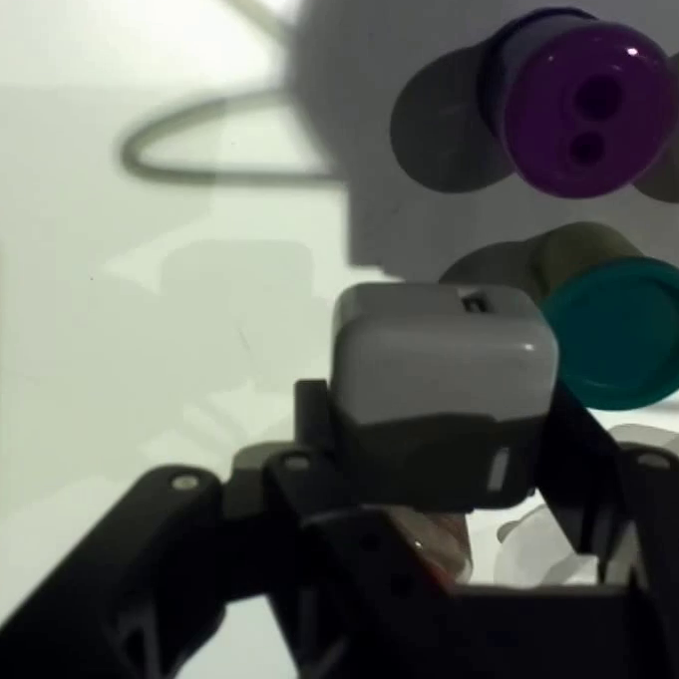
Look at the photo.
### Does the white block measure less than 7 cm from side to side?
yep

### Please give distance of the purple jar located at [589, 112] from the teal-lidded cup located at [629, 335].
7.5 cm

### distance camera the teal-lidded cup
22.5 cm

